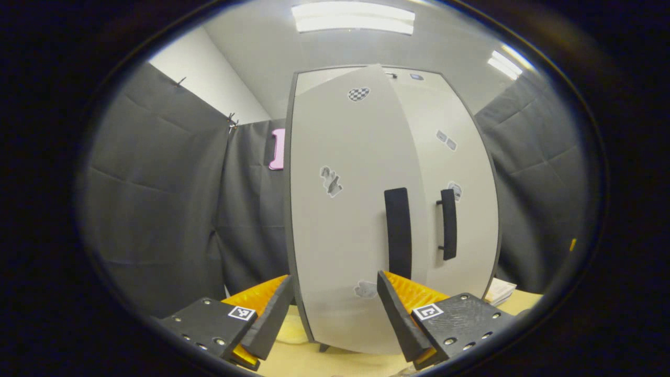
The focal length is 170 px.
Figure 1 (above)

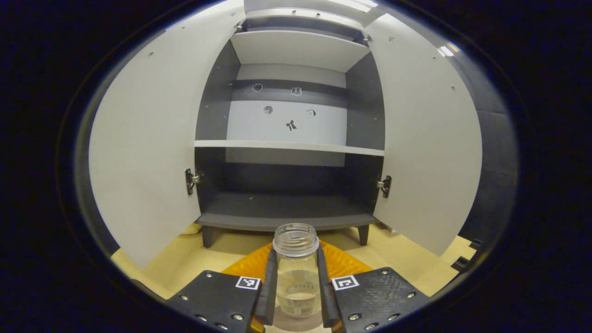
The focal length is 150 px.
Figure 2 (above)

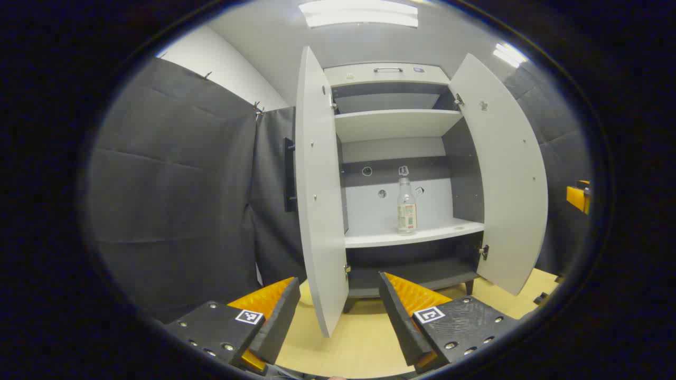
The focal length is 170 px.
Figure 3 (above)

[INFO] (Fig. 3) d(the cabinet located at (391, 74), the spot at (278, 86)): 255.7 centimeters
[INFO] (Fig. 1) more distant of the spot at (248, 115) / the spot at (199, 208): The spot at (248, 115)
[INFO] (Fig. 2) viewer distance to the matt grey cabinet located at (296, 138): 59.6 centimeters
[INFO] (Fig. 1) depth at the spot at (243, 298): 8.3 centimeters
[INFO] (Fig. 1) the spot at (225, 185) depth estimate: 85.6 centimeters
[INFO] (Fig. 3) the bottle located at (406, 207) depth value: 50.7 centimeters
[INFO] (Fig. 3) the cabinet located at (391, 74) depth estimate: 48.4 centimeters
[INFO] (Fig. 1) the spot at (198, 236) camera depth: 62.2 centimeters
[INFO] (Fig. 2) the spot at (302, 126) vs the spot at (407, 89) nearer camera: The spot at (407, 89)
